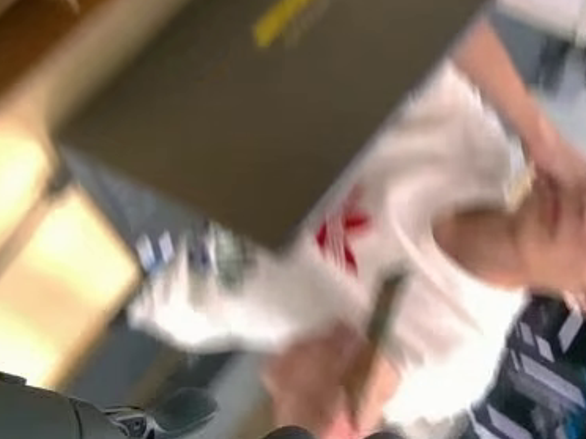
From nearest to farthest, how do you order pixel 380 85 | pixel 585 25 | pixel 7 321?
pixel 380 85
pixel 7 321
pixel 585 25

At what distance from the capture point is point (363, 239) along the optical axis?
0.914 meters

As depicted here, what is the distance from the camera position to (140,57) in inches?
21.65

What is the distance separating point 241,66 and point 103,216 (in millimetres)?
210

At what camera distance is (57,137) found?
1.728 feet

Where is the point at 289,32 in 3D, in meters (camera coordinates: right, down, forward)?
(-0.003, -0.133, 0.497)

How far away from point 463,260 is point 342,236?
16.5 centimetres

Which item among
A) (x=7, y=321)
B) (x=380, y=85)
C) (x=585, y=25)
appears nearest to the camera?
(x=380, y=85)

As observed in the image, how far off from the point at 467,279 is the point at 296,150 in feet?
1.679

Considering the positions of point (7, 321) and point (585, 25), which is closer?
point (7, 321)

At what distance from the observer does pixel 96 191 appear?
588 mm

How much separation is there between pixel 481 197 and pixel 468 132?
0.304 feet

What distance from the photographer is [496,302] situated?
876 mm

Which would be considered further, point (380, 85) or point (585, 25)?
point (585, 25)

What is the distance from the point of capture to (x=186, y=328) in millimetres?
1082

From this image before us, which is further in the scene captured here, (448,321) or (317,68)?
(448,321)

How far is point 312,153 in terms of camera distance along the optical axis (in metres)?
0.415

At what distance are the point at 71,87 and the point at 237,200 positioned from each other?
198mm

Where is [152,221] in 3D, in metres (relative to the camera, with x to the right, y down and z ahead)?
(-0.140, 0.003, 0.677)

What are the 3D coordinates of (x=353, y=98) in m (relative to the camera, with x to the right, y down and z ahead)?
(0.038, -0.075, 0.433)

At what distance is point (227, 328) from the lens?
1.045 m

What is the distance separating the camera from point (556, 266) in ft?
2.570

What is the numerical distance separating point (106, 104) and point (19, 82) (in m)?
0.225
